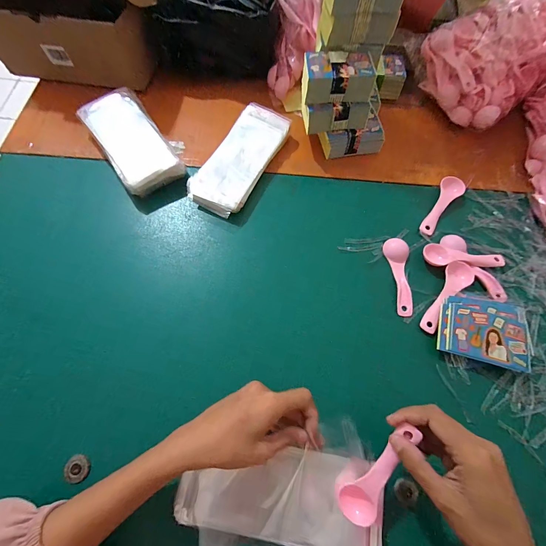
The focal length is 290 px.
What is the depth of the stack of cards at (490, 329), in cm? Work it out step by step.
Edges: (438, 321), (530, 341)
True size across the view ≈ 11.8 cm
Size in pixels = √((530 - 438)² + (341 - 321)²) = 94 px
Distance = focal length · true size / size in pixels = 290 · 11.8 / 94 = 36.4 cm
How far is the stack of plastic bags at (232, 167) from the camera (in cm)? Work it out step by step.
Edges: (269, 109), (205, 208)
True size across the view ≈ 18.3 cm
Size in pixels = √((269 - 205)² + (208 - 109)²) = 118 px
Distance = focal length · true size / size in pixels = 290 · 18.3 / 118 = 45.0 cm
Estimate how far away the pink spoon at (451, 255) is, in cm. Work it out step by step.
Edges: (423, 254), (502, 256)
True size across the view ≈ 11.1 cm
Size in pixels = √((502 - 423)² + (256 - 254)²) = 79 px
Distance = focal length · true size / size in pixels = 290 · 11.1 / 79 = 40.7 cm
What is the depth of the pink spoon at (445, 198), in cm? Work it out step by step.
Edges: (459, 178), (419, 231)
True size across the view ≈ 10.0 cm
Size in pixels = √((459 - 419)² + (231 - 178)²) = 66 px
Distance = focal length · true size / size in pixels = 290 · 10.0 / 66 = 43.9 cm
